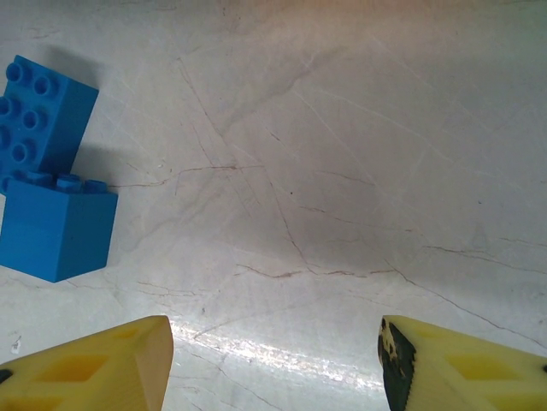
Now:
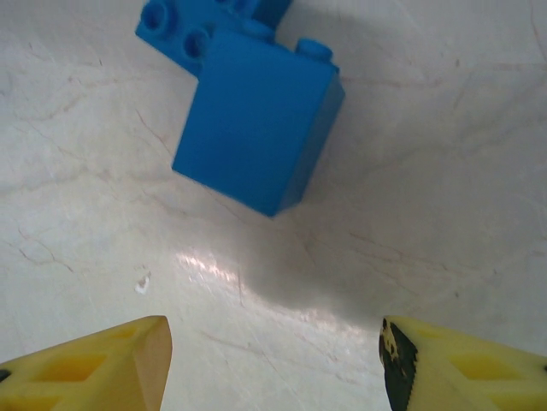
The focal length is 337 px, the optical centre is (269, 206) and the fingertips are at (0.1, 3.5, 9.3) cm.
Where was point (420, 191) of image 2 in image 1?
[169, 248]
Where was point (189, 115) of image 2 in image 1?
[2, 227]
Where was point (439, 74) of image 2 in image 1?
[163, 177]
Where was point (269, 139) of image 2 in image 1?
[45, 238]
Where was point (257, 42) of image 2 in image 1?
[30, 186]
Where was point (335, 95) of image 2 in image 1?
[104, 199]
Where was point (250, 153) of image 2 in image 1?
[37, 247]
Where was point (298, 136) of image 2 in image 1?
[59, 234]
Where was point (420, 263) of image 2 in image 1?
[179, 293]
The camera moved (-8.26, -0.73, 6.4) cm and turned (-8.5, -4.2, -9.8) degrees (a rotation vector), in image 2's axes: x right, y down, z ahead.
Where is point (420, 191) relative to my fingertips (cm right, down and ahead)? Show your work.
Same point in image 1: (169, 248)
Lens distortion: small
With the camera's turn undone = (169, 248) rotated by (8.5, 4.2, 9.8) degrees = (194, 183)
Disparity in x = 194 − 420 = -226 px
Pixels from centre = 194 − 269 = -75 px
Depth = (focal length × move right − pixels from centre × move ahead) / disparity = (337 × (-8.26) − (-75) × 6.4) / (-226) = (-2783.62 − (-480)) / (-226) = -2303.62 / (-226) = 10.2 cm
Right of the camera = (x − centre x) × depth / focal length = (420 − 269) × 10.2 / 337 = 4.6 cm
Down from the camera = (y − centre y) × depth / focal length = (191 − 206) × 10.2 / 337 = -0.5 cm
Offset = (right, down, depth) − fingertips = (4.6, -0.5, 10.2) − (0.1, 3.5, 9.3) = (4.5, -4.0, 0.9) cm
Is that point where the fingertips would close? no
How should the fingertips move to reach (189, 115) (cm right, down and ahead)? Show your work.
Same point in image 1: (2, 227)
Lens distortion: small
With the camera's turn undone = (2, 227) rotated by (8.5, 4.2, 9.8) degrees = (42, 135)
Disparity in x = 42 − 189 = -147 px
Pixels from centre = 42 − 269 = -227 px
Depth = (focal length × move right − pixels from centre × move ahead) / disparity = (337 × (-8.26) − (-227) × 6.4) / (-147) = (-2783.62 − (-1452.8)) / (-147) = -1330.82 / (-147) = 9.1 cm
Right of the camera = (x − centre x) × depth / focal length = (189 − 269) × 9.1 / 337 = -2.2 cm
Down from the camera = (y − centre y) × depth / focal length = (115 − 206) × 9.1 / 337 = -2.5 cm
Offset = (right, down, depth) − fingertips = (-2.2, -2.5, 9.1) − (0.1, 3.5, 9.3) = (-2.3, -6.0, -0.2) cm
Is that point where the fingertips would close? no
